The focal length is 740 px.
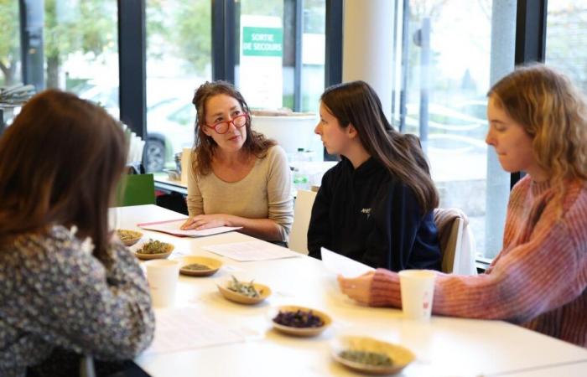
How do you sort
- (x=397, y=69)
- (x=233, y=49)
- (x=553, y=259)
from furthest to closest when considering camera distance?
(x=233, y=49) → (x=397, y=69) → (x=553, y=259)

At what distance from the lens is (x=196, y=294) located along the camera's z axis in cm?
195

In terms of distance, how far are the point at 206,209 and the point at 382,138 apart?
1.00 meters

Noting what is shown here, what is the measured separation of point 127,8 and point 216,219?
2856 millimetres

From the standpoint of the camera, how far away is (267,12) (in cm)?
538

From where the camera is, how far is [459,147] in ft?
13.9

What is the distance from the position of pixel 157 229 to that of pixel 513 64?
1916 millimetres

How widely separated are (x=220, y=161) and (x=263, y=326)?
1.66 m

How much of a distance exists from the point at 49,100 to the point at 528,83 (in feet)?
3.57

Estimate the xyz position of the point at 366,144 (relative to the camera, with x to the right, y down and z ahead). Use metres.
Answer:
(0.25, -0.15, 2.56)

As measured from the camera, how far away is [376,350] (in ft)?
4.81

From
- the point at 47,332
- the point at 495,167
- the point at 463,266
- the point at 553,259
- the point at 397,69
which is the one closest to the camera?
the point at 47,332

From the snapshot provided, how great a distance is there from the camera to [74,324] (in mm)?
1331

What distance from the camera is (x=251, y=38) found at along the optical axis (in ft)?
17.7

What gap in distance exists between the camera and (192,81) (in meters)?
5.70

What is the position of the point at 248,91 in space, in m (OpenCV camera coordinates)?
(-0.33, -0.71, 5.47)

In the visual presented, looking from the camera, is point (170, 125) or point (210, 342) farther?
point (170, 125)

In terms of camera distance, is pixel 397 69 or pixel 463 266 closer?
pixel 463 266

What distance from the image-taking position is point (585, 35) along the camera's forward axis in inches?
128

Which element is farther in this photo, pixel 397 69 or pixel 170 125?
pixel 170 125

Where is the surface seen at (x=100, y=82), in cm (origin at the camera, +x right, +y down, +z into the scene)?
(-142, -78, 545)

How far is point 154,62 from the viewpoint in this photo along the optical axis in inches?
219

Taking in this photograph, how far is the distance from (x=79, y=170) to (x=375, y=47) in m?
2.87
